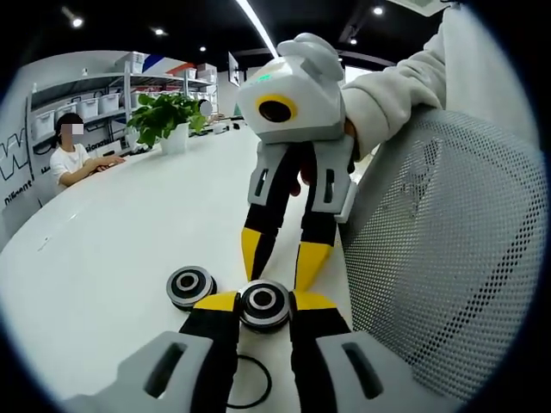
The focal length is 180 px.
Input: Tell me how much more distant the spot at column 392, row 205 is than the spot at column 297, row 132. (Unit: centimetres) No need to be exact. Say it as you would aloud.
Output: four centimetres
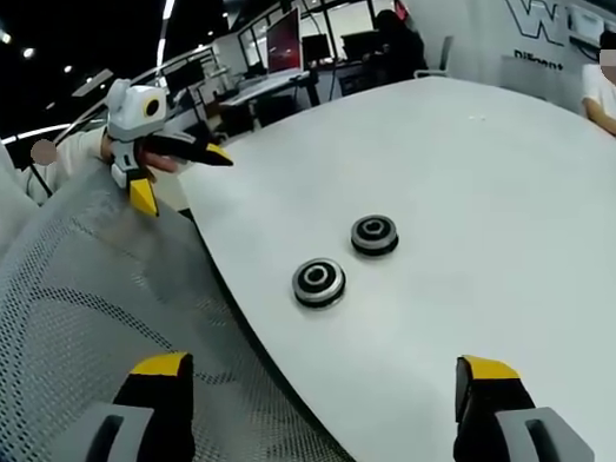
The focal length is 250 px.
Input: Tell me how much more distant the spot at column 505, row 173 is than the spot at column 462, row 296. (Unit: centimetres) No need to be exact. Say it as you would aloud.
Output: nine centimetres
